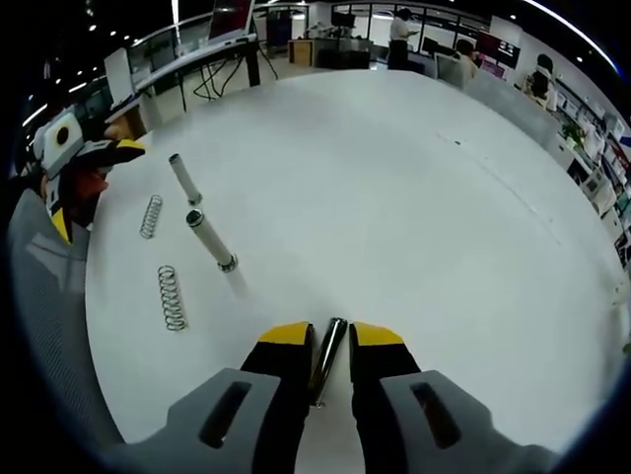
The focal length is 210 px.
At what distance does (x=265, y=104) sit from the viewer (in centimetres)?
35.4

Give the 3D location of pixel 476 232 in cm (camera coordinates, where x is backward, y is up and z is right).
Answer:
(-17.0, 0.0, 15.5)

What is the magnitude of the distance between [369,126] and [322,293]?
263 millimetres

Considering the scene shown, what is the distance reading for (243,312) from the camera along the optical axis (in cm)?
12.9

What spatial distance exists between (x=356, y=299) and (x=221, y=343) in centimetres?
9.8

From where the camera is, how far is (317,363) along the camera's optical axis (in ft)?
0.348

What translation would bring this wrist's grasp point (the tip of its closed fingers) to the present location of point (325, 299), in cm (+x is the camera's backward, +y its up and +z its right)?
(-1.0, 1.7, -0.3)

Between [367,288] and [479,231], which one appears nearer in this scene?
[367,288]

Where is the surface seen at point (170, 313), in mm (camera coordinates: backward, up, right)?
(-122, -63, -121)

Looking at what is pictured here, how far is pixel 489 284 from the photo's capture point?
137 mm

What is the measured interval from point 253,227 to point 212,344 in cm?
10.1

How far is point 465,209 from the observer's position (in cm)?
18.8

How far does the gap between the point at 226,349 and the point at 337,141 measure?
10.08 inches

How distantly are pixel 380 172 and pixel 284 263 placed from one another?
0.468 feet

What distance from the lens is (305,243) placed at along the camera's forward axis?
0.162 m

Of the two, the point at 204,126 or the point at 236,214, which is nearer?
the point at 236,214

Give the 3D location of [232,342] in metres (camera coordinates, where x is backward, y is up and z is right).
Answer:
(-0.115, -0.073, -0.061)

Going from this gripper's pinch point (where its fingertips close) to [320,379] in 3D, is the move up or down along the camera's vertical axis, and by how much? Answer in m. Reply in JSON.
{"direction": "down", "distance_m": 0.024}

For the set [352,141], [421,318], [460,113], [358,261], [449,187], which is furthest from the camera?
[460,113]

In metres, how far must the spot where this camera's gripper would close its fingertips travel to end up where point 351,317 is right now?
0.016

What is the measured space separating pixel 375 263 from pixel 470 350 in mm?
105

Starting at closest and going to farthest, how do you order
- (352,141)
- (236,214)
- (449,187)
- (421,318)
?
1. (421,318)
2. (236,214)
3. (449,187)
4. (352,141)

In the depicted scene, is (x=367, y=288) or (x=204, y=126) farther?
(x=204, y=126)

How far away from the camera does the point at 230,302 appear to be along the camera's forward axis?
13.2 centimetres

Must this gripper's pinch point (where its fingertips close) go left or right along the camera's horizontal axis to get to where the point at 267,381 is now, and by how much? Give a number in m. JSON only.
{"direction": "left", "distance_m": 0.023}

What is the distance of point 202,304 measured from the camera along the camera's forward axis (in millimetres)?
129

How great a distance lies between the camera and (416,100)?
0.413 meters
